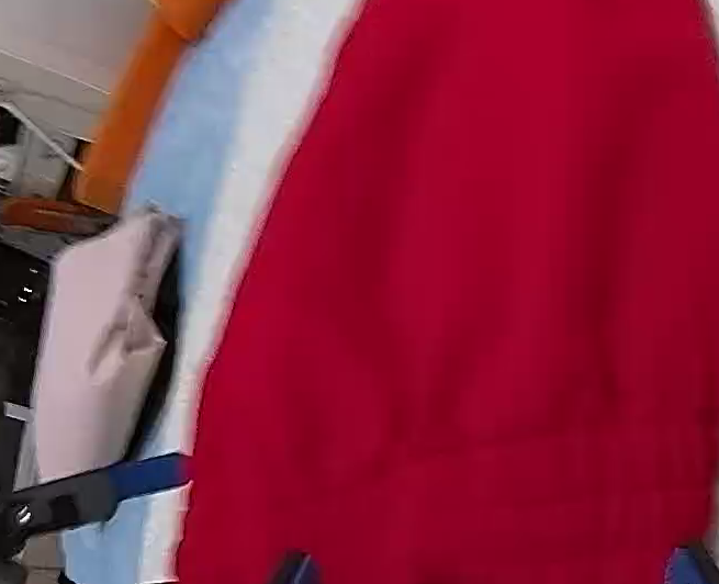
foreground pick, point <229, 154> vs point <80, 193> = point <229, 154>
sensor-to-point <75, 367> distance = 0.682 m
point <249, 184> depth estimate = 0.678 m
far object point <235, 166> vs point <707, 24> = point <235, 166>
